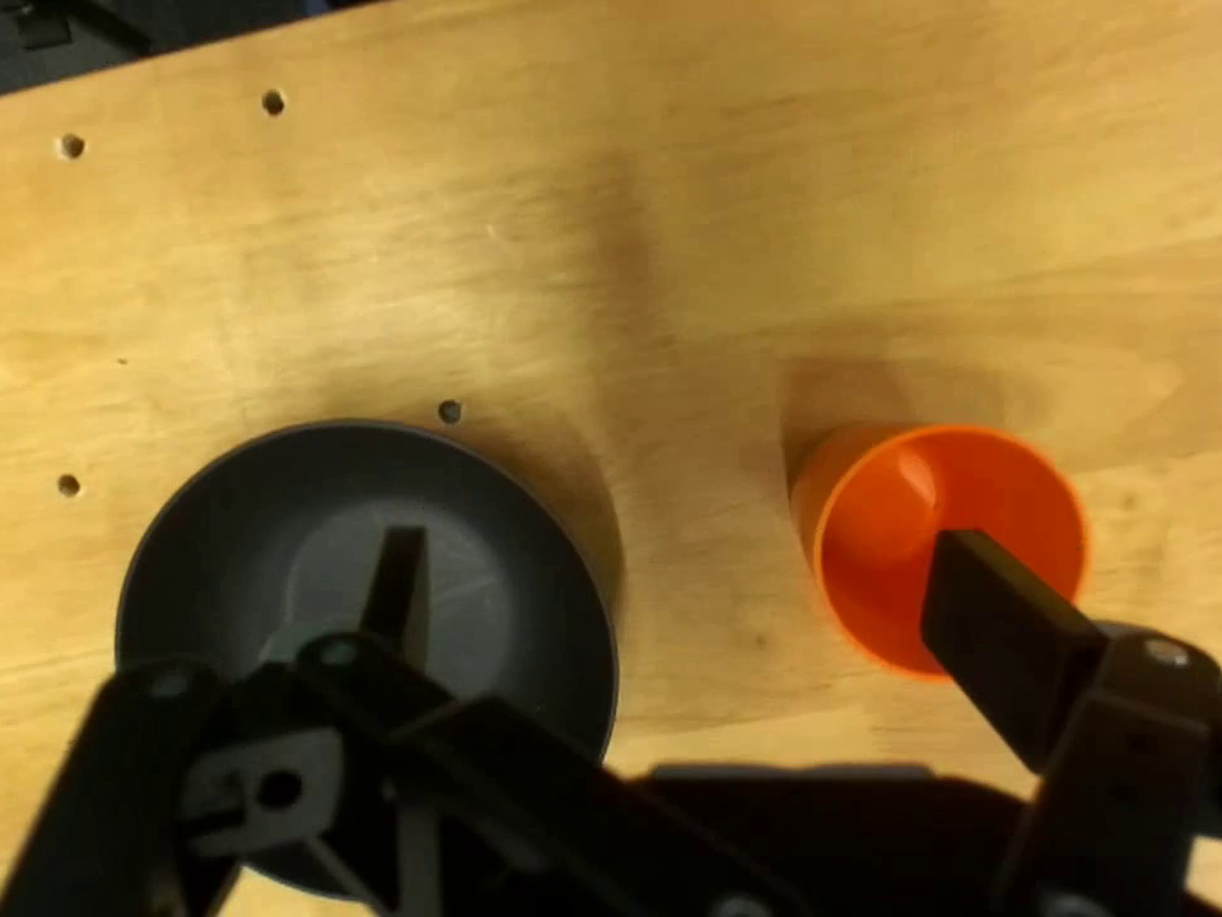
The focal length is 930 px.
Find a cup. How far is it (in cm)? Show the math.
Location: (1013, 498)
Edge pixels: (823, 592), (1049, 462)
Size in the image = sqrt((1049 - 823)^2 + (592 - 462)^2) = 261 px
Physical size ≈ 8.5 cm
Depth = focal length * physical size / size in the image = 930 * 8.5 / 261 = 30.3 cm
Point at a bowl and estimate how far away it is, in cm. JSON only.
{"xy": [531, 572], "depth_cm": 35.4}
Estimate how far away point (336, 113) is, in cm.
35.0
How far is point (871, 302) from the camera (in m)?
0.34
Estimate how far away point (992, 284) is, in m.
0.34
